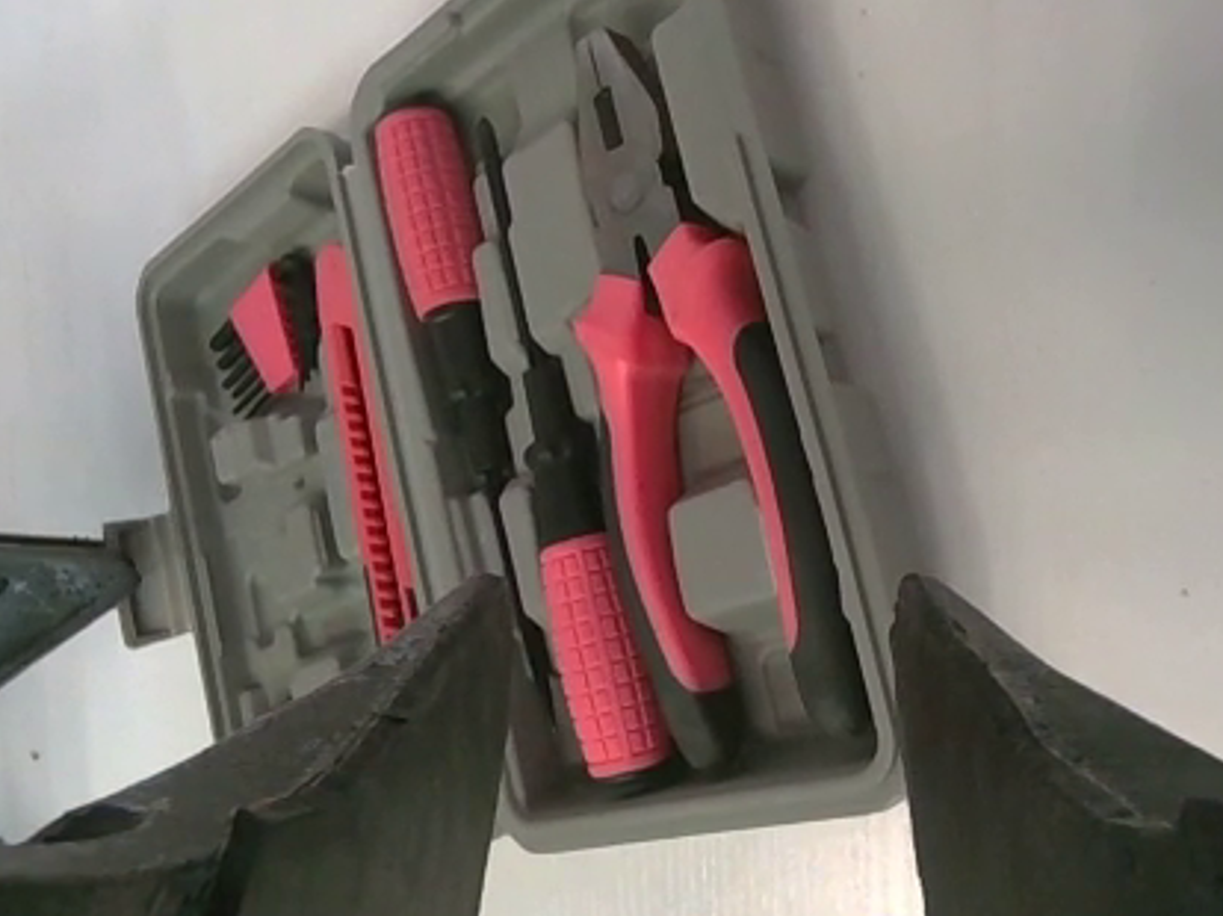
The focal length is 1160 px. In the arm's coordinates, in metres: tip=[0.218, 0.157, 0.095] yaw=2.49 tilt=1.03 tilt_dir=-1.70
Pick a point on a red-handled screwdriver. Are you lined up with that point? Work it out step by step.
Red-handled screwdriver: pixel (624, 737)
Spot straight below the gripper: (1002, 531)
Error right in the picture ~ -0.075 m
Error up in the picture ~ -0.048 m
Picture right, in the arm's axes = (cos(yaw), sin(yaw)) = (cos(2.49), sin(2.49)) = (-0.795, 0.606)
Picture up, in the arm's axes = (-sin(yaw), cos(yaw)) = (-0.606, -0.795)
Move = error right * picture right + error up * picture up = -0.075 * (-0.795, 0.606) + (-0.048) * (-0.606, -0.795) = (0.089, -0.007) m
Goal = tip + move = (0.218, 0.157) + (0.089, -0.007) = (0.307, 0.150) m
Length of the move = sqrt(0.089**2 + (-0.007)**2) = 0.089 m
Lined up (within 0.02 m)? 0.089 >= 0.02, so no
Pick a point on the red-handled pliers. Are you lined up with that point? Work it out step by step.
Red-handled pliers: pixel (677, 299)
Spot straight below the gripper: (1002, 531)
Error right in the picture ~ -0.060 m
Error up in the picture ~ 0.045 m
Picture right, in the arm's axes = (cos(yaw), sin(yaw)) = (cos(2.49), sin(2.49)) = (-0.795, 0.606)
Picture up, in the arm's axes = (-sin(yaw), cos(yaw)) = (-0.606, -0.795)
Move = error right * picture right + error up * picture up = -0.060 * (-0.795, 0.606) + 0.045 * (-0.606, -0.795) = (0.020, -0.072) m
Goal = tip + move = (0.218, 0.157) + (0.020, -0.072) = (0.238, 0.085) m
Length of the move = sqrt(0.020**2 + (-0.072)**2) = 0.075 m
Lined up (within 0.02 m)? 0.075 >= 0.02, so no
